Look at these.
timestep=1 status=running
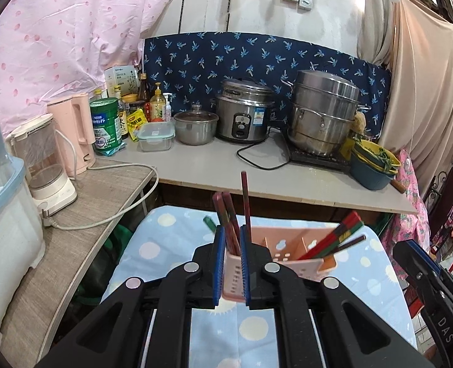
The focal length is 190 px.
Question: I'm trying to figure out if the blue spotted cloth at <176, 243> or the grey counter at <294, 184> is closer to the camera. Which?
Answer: blue spotted cloth

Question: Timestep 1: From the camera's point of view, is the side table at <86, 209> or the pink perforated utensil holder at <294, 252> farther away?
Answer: side table

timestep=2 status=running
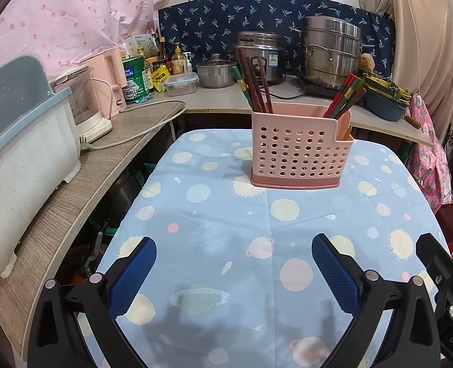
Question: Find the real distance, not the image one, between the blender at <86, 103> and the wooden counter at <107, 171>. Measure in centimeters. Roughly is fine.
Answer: 40

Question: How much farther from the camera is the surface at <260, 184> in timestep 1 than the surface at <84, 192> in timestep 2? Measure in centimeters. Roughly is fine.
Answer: 29

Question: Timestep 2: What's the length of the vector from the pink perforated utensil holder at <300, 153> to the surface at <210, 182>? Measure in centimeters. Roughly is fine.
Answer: 18

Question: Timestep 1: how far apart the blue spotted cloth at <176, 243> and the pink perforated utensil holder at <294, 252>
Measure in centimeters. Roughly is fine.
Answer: 25

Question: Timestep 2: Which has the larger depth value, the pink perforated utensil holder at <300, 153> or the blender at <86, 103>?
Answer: blender

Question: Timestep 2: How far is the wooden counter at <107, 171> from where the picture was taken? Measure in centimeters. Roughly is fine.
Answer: 32

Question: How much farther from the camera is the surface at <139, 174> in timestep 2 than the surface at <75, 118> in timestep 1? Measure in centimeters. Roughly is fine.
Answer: 22

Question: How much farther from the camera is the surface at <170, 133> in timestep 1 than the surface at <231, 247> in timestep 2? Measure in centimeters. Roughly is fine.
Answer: 41

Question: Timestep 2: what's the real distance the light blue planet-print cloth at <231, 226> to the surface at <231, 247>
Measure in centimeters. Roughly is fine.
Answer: 4

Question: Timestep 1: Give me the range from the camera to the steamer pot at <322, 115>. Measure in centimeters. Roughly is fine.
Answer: 58

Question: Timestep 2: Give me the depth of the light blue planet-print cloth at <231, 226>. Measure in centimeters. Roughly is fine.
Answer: 29

